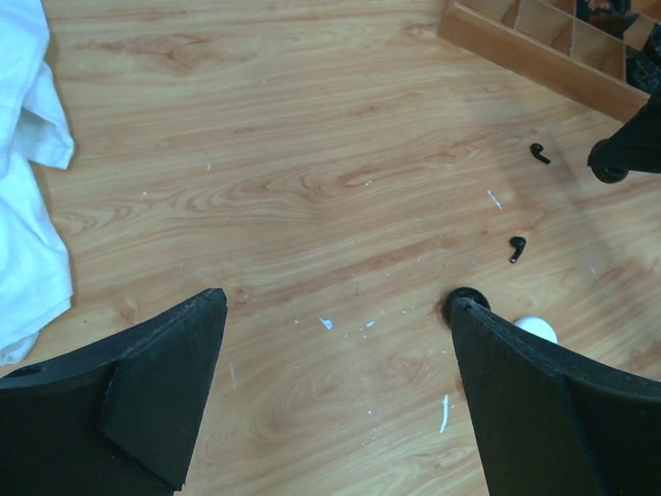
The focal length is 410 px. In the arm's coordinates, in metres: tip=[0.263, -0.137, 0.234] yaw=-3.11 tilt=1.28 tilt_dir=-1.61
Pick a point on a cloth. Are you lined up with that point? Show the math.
Cloth: pixel (35, 276)
Spot straight below the gripper: (275, 370)
Offset right in the picture ~ -0.196 m
Offset up in the picture ~ 0.058 m
Picture right, in the arm's axes = (cos(yaw), sin(yaw)) = (cos(-3.11), sin(-3.11)) = (-1.000, -0.032)
Picture up, in the arm's axes = (-sin(yaw), cos(yaw)) = (0.032, -1.000)
Move = offset right * picture right + offset up * picture up = -0.196 * (-1.000, -0.032) + 0.058 * (0.032, -1.000) = (0.198, -0.052) m
Goal = tip + move = (0.263, -0.137) + (0.198, -0.052) = (0.461, -0.189) m
Length of the move = sqrt(0.198**2 + (-0.052)**2) = 0.205 m
Lined up (within 0.02 m)? 0.205 >= 0.02, so no
